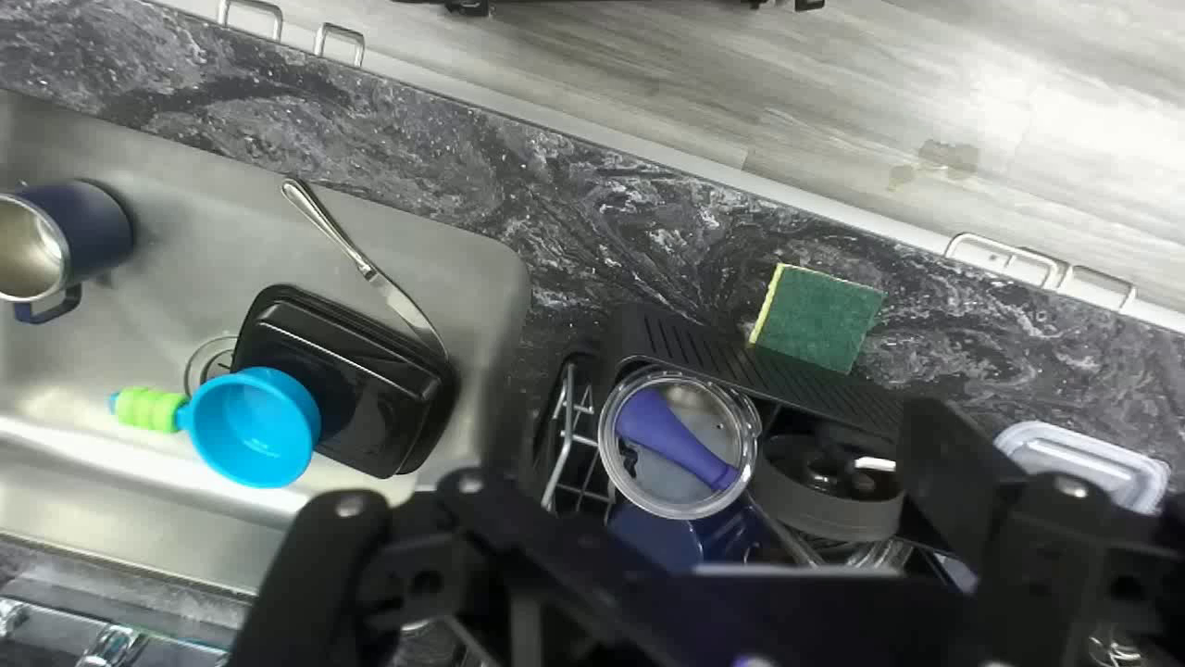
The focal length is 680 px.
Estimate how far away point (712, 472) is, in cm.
36.6
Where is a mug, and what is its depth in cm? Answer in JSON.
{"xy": [93, 226], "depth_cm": 59.9}
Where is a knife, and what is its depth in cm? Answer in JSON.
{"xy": [347, 247], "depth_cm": 64.2}
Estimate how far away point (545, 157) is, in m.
0.482
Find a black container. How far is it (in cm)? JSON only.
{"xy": [356, 383], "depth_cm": 65.0}
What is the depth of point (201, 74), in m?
0.464
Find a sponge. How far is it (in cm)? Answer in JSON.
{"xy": [818, 319], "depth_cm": 52.0}
